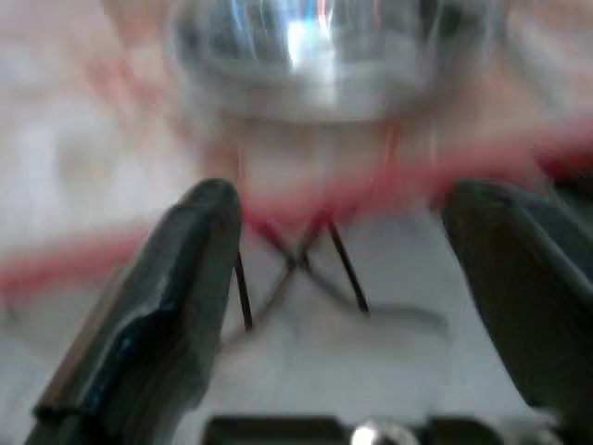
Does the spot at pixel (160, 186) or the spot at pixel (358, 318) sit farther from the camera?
the spot at pixel (358, 318)

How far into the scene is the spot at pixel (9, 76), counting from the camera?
11in

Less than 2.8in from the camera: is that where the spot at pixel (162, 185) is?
no

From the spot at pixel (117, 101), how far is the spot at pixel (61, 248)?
4in

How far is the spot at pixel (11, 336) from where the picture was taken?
33in

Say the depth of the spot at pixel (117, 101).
9in

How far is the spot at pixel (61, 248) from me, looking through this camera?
6in

